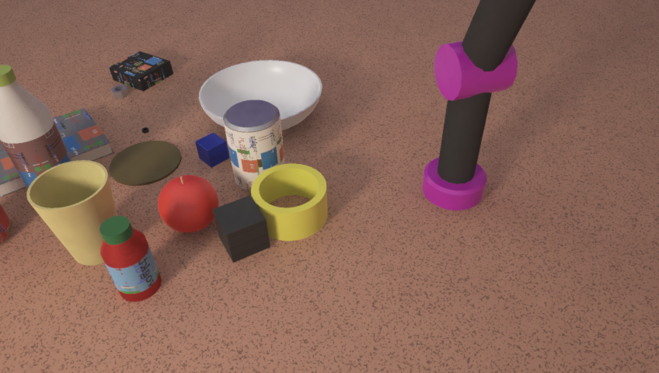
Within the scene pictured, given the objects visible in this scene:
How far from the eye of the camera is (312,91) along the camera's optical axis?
85.2cm

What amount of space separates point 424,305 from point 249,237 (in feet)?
0.709

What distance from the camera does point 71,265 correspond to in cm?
61.3

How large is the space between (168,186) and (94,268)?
13.2 cm

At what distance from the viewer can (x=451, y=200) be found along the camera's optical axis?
0.653m

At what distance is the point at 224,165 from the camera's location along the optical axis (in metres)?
0.752

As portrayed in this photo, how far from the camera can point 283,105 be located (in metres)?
0.867

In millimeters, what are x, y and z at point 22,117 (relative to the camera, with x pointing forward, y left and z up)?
(595, 362, 81)

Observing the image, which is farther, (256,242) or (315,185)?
(315,185)

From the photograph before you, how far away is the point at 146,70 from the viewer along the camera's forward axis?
924mm

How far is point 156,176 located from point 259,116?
0.195 metres

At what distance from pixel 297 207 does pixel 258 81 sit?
366 millimetres

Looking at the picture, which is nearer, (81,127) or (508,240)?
(508,240)

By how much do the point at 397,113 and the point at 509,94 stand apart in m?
0.208

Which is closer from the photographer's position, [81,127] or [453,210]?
[453,210]

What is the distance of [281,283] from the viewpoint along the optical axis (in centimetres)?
58.4

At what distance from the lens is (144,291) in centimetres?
56.3

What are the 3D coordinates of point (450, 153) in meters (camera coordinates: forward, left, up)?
(0.630, -0.151, 0.041)

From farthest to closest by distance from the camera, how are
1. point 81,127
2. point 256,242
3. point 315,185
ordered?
point 81,127, point 315,185, point 256,242

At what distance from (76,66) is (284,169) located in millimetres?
598

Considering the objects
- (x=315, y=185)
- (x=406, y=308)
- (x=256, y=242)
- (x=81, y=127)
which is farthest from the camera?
(x=81, y=127)

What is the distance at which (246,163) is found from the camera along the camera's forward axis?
66.6cm

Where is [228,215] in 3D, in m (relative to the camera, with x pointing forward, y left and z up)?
(0.601, 0.120, -0.035)
